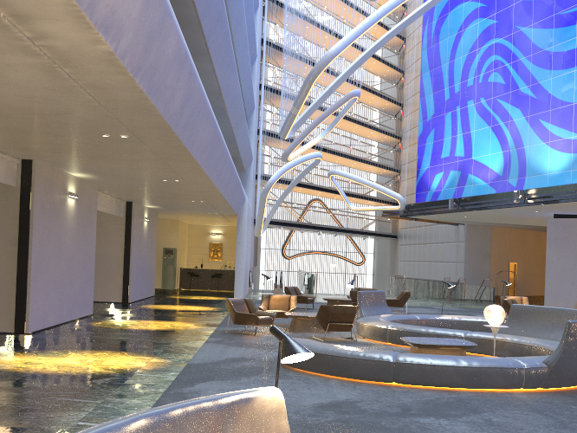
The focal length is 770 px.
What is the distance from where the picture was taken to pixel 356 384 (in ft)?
34.0

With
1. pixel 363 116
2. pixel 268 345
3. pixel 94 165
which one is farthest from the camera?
pixel 363 116

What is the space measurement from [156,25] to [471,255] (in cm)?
4012

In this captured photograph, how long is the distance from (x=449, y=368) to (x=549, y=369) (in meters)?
1.42

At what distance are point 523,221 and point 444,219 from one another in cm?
417

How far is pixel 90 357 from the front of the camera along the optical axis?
12.1 m

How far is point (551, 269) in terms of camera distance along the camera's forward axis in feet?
108

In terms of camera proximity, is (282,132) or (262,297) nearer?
(262,297)

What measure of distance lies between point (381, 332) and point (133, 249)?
1270 cm

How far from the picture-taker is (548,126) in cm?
3094

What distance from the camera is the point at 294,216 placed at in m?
47.4

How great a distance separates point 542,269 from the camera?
51169mm

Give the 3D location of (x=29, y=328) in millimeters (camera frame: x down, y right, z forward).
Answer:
(2207, -5101, 15004)

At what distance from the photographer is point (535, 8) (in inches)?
1272

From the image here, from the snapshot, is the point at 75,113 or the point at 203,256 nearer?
the point at 75,113

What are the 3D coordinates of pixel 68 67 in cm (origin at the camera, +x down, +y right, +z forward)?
(-146, -215, 759)

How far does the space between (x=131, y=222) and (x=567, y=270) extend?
18466 mm

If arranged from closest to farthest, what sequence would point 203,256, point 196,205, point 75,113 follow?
point 75,113 → point 196,205 → point 203,256

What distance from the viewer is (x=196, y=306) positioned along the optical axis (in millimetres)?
25732

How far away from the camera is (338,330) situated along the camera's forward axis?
16.1 metres

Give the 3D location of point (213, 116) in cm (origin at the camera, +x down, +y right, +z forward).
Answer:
(-180, -135, 1397)

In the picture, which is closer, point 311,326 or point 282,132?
point 311,326

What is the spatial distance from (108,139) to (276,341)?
5.52 metres
